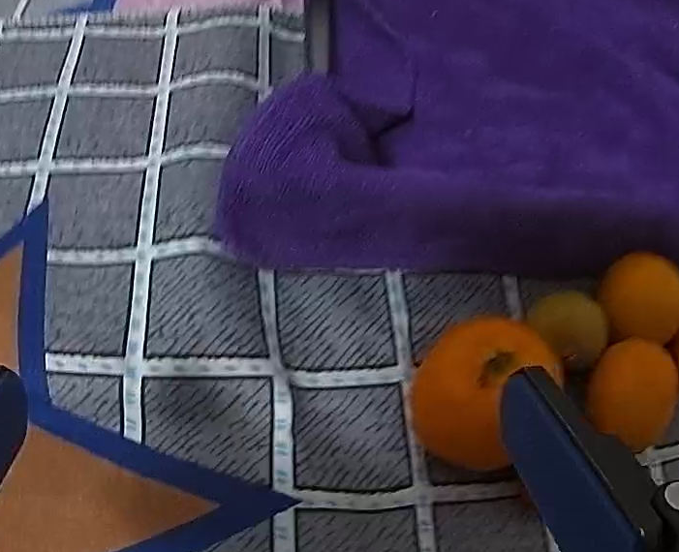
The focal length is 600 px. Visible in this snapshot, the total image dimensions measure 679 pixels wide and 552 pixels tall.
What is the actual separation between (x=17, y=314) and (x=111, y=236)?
4.0 cm

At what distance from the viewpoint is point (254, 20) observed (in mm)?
242

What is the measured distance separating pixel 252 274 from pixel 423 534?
9.4 cm

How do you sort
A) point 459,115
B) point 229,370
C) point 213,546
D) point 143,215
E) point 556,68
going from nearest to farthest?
point 213,546 < point 229,370 < point 143,215 < point 459,115 < point 556,68

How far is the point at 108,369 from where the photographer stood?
16.0 cm

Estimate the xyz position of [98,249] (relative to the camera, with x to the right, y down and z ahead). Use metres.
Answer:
(-0.077, -0.008, 0.181)

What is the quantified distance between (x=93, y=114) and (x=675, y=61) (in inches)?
11.80

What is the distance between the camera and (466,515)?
160mm

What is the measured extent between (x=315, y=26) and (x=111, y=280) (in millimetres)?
131

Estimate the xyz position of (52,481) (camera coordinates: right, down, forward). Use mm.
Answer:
(-76, 59, 144)

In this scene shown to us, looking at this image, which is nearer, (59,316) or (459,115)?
(59,316)

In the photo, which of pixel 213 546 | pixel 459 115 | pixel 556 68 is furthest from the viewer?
pixel 556 68

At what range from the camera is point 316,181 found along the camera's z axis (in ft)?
0.550

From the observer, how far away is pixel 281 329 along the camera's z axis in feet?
0.599

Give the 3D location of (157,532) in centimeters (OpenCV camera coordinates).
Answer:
(-4.6, 6.9, 14.2)

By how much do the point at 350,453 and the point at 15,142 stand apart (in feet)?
0.537

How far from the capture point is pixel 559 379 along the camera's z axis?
0.163 m

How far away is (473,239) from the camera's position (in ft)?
0.614

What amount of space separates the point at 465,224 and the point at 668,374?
0.083 meters

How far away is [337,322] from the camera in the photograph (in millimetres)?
186

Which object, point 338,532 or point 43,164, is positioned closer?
point 338,532

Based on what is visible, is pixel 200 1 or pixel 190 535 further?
pixel 200 1

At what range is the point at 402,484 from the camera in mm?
161
